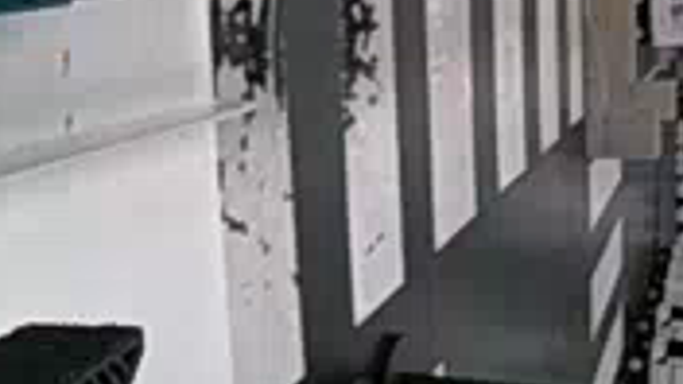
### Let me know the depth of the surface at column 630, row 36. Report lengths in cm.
705.0 cm.

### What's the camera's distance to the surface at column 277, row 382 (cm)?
227.4 cm.

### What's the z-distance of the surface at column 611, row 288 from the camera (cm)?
802.7 cm.

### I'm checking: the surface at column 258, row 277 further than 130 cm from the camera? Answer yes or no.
Yes.

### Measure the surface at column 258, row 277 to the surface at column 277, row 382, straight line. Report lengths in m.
0.303 m.

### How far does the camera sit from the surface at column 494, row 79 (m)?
4.013 m.

